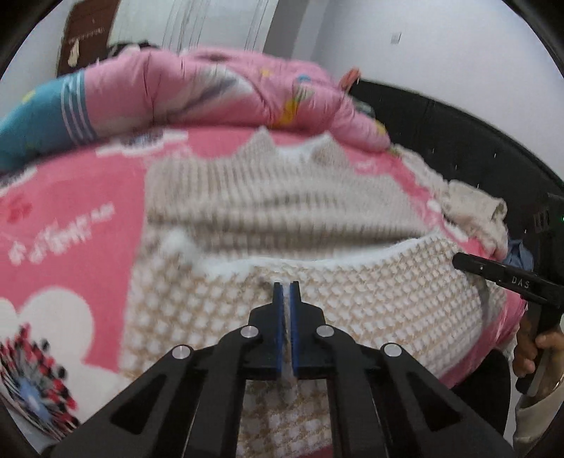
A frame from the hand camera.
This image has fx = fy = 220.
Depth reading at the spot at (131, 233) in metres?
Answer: 0.191 m
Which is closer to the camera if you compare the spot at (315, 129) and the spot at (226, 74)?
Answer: the spot at (226, 74)
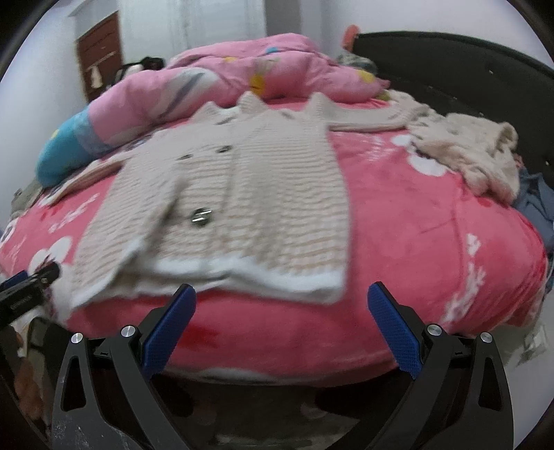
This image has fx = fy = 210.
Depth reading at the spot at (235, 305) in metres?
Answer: 0.193 m
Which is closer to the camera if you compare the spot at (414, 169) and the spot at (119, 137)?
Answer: the spot at (414, 169)
